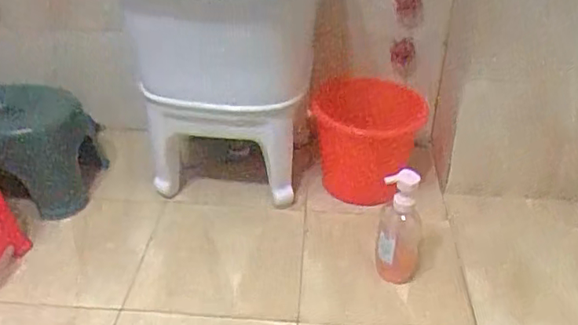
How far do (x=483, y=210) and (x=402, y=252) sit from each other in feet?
0.952

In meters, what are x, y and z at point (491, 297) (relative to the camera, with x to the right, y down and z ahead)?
(0.362, 0.243, 1.012)

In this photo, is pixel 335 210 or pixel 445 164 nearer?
pixel 335 210

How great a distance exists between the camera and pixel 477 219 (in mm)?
1164

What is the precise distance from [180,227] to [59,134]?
1.126 ft

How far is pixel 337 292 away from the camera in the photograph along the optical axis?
102.5 cm

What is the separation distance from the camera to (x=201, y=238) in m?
1.130

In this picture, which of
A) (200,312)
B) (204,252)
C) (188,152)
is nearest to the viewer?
(200,312)

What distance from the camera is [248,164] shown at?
3.927 feet

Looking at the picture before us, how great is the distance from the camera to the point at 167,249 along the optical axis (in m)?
1.120

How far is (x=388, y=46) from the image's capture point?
1.289 m

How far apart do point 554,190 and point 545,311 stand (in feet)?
1.140

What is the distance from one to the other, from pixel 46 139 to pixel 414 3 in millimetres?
852

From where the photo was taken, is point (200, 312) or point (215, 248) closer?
point (200, 312)

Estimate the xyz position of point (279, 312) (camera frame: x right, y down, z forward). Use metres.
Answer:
(-0.016, 0.271, 1.017)

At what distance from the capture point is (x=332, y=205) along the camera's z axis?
1.159 meters

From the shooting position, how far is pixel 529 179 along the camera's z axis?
1248mm

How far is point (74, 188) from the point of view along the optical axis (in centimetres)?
121.7

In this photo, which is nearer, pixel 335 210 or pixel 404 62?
pixel 335 210

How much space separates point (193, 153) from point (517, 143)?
2.327 feet

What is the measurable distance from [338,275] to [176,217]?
36.0 cm

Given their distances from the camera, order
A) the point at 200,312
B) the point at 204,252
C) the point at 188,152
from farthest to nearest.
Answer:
the point at 188,152 > the point at 204,252 > the point at 200,312

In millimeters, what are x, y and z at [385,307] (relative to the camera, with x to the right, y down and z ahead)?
(176, 263, 1026)
